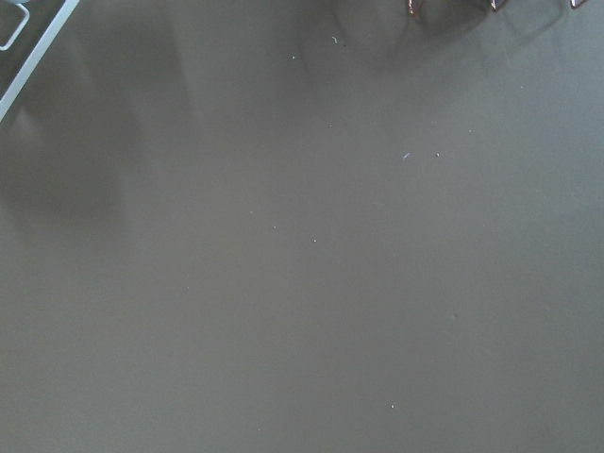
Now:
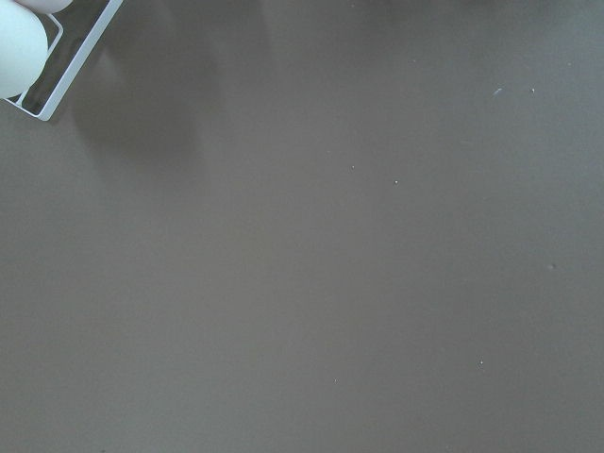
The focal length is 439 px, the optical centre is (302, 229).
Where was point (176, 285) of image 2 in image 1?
[101, 346]
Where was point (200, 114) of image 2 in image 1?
[122, 176]
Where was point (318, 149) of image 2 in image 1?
[240, 210]
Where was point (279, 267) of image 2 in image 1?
[203, 325]
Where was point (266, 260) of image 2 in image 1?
[190, 319]
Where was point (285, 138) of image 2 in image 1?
[208, 199]
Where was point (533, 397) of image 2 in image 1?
[439, 436]
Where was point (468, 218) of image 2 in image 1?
[380, 274]
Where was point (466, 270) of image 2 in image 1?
[379, 322]
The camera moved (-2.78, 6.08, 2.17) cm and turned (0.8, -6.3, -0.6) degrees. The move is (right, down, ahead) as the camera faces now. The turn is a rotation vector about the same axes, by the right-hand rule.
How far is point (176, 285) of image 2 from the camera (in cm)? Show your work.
Match in image 1: (101, 346)
Lens distortion: small
Without the rotation = (101, 346) rotated by (-0.8, 6.3, 0.6) degrees = (155, 346)
Shift in y = 346 - 285 = 61 px
Pixels from centre = 346 - 229 = 117 px
Depth = (focal length * move down - pixels from centre * move ahead) / shift = (439 * 6.08 - 117 * 2.17) / 61 = (2669.12 - 253.89) / 61 = 2415.23 / 61 = 39.6 cm
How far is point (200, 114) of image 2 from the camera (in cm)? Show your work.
Match in image 1: (122, 176)
Lens distortion: small
Without the rotation = (122, 176) rotated by (-0.8, 6.3, 0.6) degrees = (177, 183)
Shift in y = 183 - 114 = 69 px
Pixels from centre = 183 - 229 = -46 px
Depth = (focal length * move down - pixels from centre * move ahead) / shift = (439 * 6.08 - (-46) * 2.17) / 69 = (2669.12 - (-99.82)) / 69 = 2768.94 / 69 = 40.1 cm
